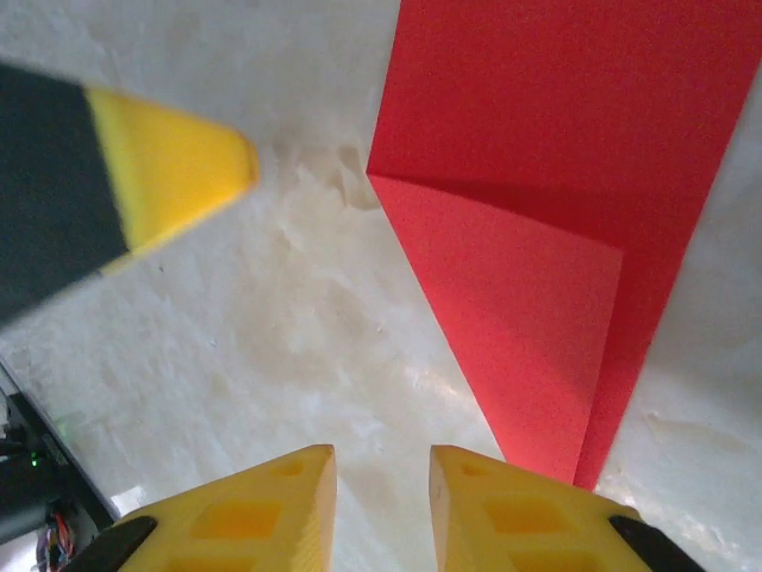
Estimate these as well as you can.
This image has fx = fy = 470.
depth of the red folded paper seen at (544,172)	12 centimetres
